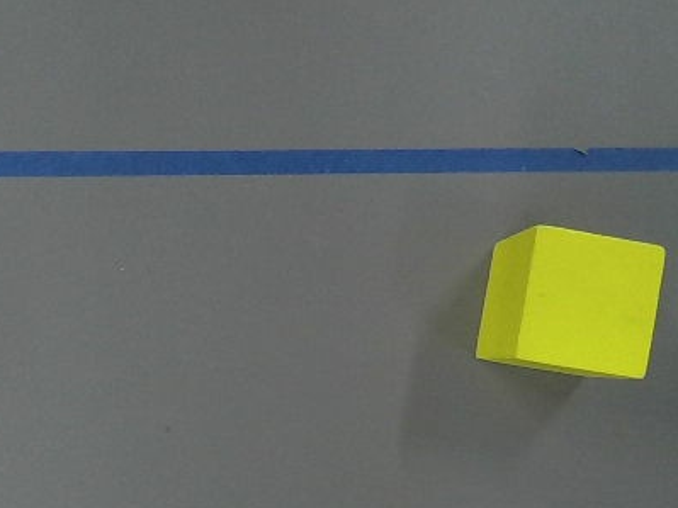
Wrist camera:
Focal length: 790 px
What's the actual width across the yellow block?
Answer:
2.5 inches.
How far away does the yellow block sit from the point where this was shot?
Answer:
11.2 inches.
